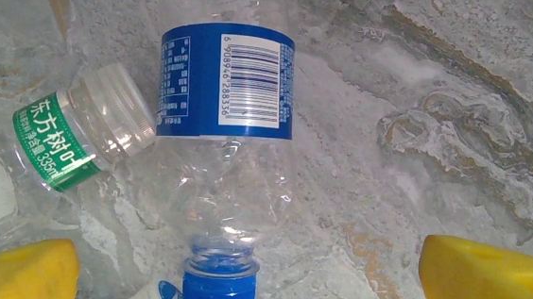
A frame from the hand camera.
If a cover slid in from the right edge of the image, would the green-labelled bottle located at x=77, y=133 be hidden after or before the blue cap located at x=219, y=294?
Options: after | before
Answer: after
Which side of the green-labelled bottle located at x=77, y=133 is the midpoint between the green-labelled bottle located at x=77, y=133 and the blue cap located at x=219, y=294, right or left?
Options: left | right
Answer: right
